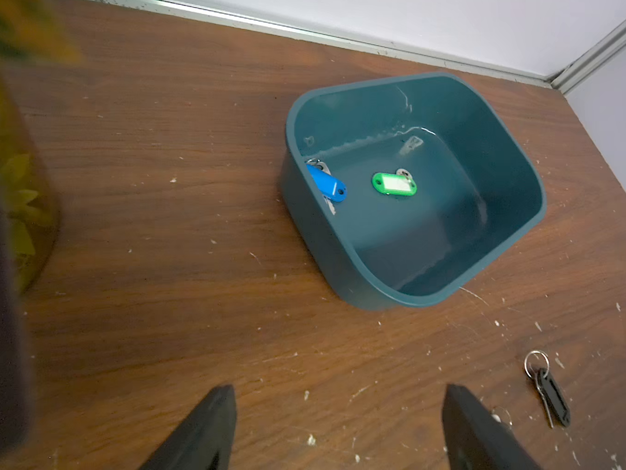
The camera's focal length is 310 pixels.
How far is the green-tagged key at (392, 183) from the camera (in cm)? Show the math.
Physical span ≈ 4.7 cm
Edge pixels: (372, 182), (416, 186)
Span in the image = √((416 - 372)² + (186 - 182)²) = 44 px
Depth = focal length · physical span / span in the image = 310 · 4.7 / 44 = 33.1 cm
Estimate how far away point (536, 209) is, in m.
0.296
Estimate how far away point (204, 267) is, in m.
0.215
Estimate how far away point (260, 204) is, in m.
0.252
